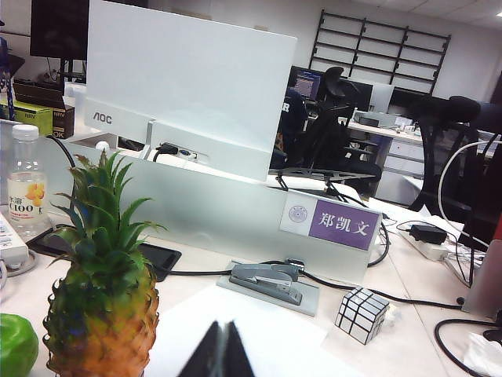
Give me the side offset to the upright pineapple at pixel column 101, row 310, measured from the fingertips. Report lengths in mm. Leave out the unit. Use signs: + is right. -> -124
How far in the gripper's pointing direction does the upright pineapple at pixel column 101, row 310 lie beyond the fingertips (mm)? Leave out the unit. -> 138
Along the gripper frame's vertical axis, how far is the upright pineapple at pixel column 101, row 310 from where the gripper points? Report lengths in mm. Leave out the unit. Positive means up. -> -164
